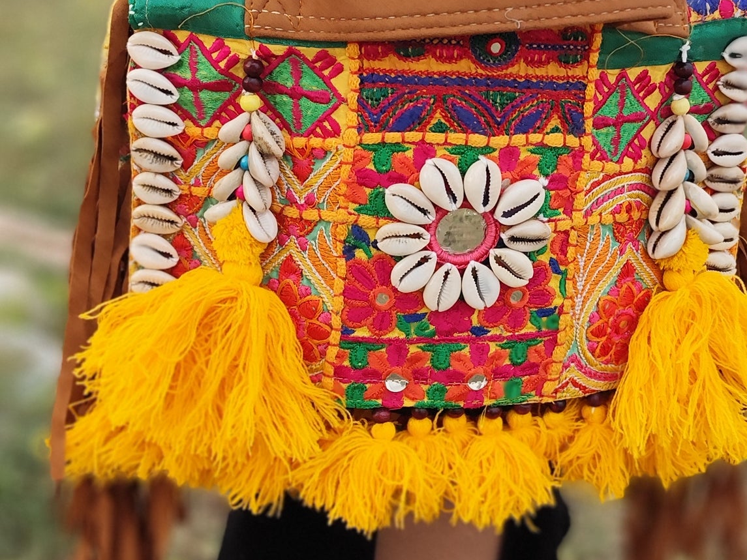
The 3D distance between the embroidered sling bag at pixel <421, 230> and the yellow fringe trim at pixel <370, 478> comes to 10 centimeters.
A string stretched from the point at <201, 265> to the yellow tassel at pixel <202, 383> would measure 5 centimeters.
Looking through the camera, the yellow tassel at pixel <202, 383> is about 71 centimeters away.
The picture puts the point at <201, 265> at a depth of 73 centimeters.
From the lens, the embroidered sling bag is about 70 centimeters away.
The picture puts the yellow fringe trim at pixel <370, 478> at a depth of 71 centimeters.
In camera coordinates, the point at <324, 119> has a depth of 69 centimeters.
The 3D distance between the point at <340, 255> and the point at <324, 119> comes to 5 centimeters.
